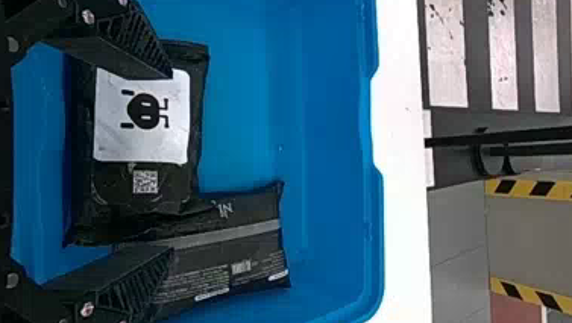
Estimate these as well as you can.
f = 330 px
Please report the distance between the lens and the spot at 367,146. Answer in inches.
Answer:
Roughly 10.7 inches.
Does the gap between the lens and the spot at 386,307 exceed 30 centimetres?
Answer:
Yes.
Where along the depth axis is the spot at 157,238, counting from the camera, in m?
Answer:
Roughly 0.215 metres.
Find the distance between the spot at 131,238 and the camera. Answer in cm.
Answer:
Roughly 20.5 centimetres.
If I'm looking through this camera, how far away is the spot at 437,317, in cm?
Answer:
Roughly 172.3 centimetres.
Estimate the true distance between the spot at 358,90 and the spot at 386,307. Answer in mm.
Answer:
Roughly 266 millimetres.
